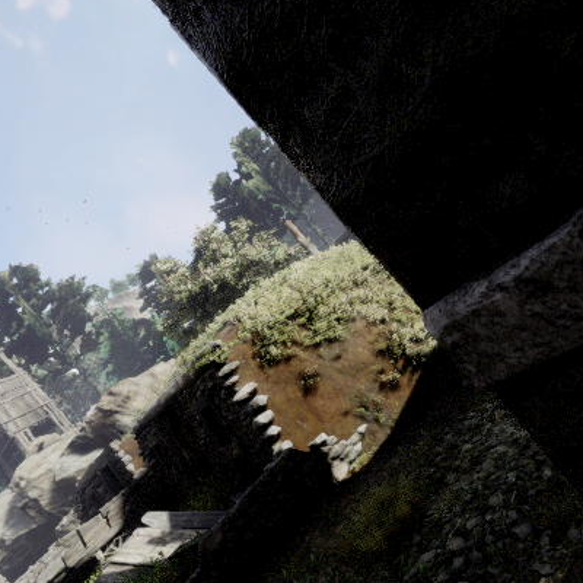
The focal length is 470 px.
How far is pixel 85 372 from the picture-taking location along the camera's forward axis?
132 ft

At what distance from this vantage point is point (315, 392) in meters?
7.91

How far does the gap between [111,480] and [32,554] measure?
37.2 feet

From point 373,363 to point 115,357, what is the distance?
43.2 metres

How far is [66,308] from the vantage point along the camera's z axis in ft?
135

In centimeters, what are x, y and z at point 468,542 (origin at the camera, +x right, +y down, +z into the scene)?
(153, 217, 376)

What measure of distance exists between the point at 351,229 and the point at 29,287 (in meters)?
44.8

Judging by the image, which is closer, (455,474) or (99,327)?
(455,474)

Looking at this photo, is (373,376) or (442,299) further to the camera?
(373,376)

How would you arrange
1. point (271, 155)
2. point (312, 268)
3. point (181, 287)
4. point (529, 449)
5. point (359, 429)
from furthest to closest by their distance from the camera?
1. point (271, 155)
2. point (181, 287)
3. point (312, 268)
4. point (359, 429)
5. point (529, 449)

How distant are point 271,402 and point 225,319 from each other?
7.11 ft

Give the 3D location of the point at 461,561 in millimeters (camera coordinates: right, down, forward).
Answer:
(1377, 2192, 3533)

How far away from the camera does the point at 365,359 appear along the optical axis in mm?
8228

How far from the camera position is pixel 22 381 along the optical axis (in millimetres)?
34454

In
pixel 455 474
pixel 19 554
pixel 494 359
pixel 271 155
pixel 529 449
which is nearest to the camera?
pixel 494 359

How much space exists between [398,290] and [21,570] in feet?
87.0

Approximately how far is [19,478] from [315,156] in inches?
1125

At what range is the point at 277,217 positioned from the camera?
132 ft

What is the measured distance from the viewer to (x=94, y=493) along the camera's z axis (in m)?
19.1

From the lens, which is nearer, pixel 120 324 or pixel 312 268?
pixel 312 268

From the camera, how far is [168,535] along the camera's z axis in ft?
27.7

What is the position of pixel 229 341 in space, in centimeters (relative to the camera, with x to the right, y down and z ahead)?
(-107, 92, 848)

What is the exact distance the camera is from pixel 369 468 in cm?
674
